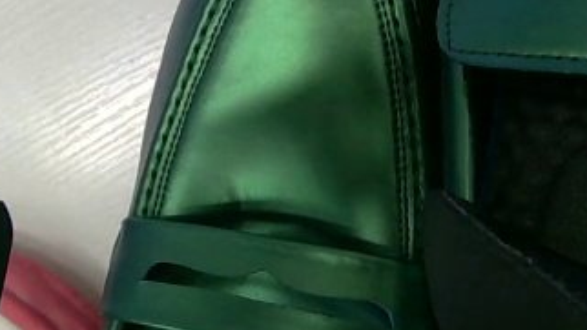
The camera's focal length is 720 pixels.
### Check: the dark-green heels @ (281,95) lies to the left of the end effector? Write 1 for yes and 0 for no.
0

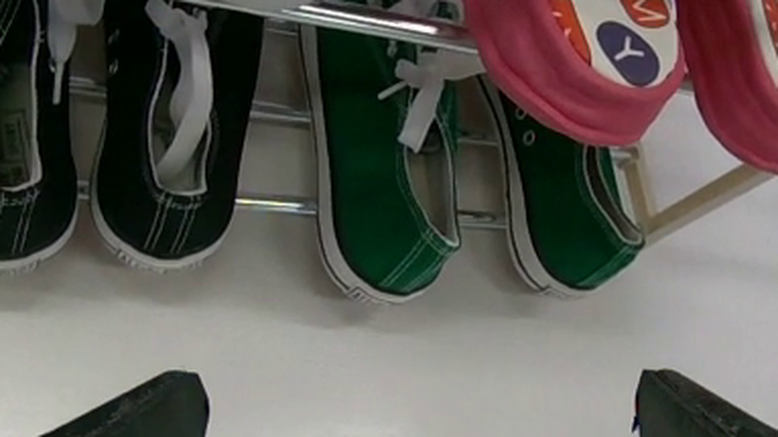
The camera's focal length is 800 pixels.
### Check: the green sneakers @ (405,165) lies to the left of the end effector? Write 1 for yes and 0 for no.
1

